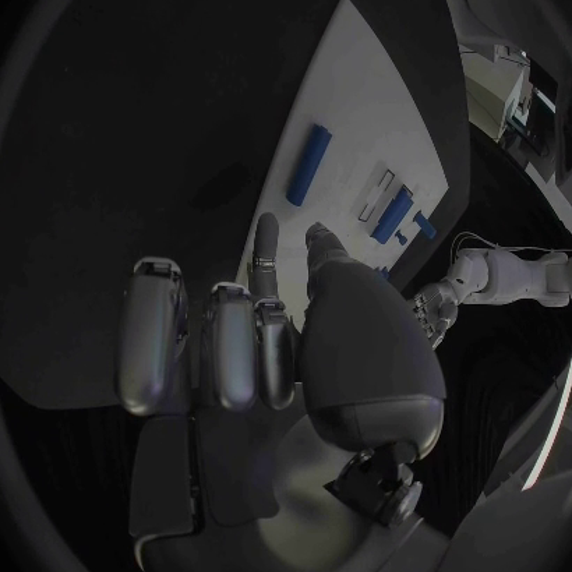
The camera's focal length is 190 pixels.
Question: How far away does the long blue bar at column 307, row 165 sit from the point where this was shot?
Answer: 12.2 cm.

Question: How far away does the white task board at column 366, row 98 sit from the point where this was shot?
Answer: 11.4 cm.

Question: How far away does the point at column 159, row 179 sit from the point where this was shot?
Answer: 9.7 cm.

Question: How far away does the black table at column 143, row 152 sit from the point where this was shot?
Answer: 8.2 cm.

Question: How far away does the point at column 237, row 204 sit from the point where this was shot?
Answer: 13.8 cm.

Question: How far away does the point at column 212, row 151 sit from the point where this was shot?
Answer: 10.3 cm.

